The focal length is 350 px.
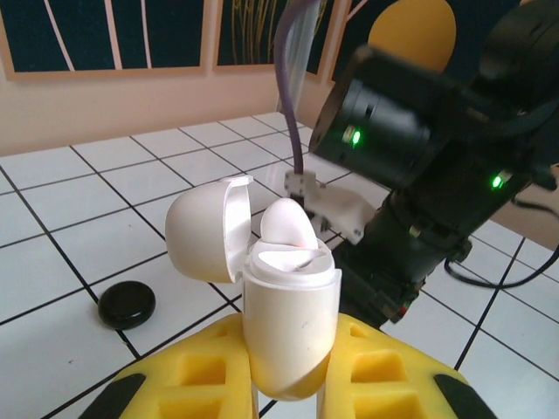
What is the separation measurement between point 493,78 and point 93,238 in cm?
40.2

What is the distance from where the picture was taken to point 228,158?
62.0 cm

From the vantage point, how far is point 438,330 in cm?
37.7

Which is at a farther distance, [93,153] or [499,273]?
[93,153]

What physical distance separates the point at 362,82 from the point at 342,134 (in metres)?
0.03

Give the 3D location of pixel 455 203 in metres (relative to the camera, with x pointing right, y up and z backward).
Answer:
(0.105, 0.005, -0.204)

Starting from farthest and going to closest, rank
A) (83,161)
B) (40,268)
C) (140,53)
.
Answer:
(140,53) → (83,161) → (40,268)

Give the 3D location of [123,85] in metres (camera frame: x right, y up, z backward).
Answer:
(-0.261, 0.213, -0.581)

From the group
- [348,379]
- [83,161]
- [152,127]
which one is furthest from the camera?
[152,127]

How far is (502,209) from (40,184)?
0.78 meters

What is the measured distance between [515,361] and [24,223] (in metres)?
0.56

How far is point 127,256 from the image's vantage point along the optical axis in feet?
1.25

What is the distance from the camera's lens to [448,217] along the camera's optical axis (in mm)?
209

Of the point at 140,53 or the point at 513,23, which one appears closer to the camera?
the point at 513,23

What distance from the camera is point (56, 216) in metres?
0.41

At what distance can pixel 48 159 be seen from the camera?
1.663 feet

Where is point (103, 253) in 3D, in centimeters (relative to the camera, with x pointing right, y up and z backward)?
(-19.1, -4.6, -37.7)

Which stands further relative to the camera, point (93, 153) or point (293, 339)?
point (93, 153)

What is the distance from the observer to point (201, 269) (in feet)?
0.23

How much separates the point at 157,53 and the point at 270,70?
30.4 cm

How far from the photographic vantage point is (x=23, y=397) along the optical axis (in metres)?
0.25

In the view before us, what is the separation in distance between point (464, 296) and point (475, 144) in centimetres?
31.0

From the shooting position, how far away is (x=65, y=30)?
18.94 inches
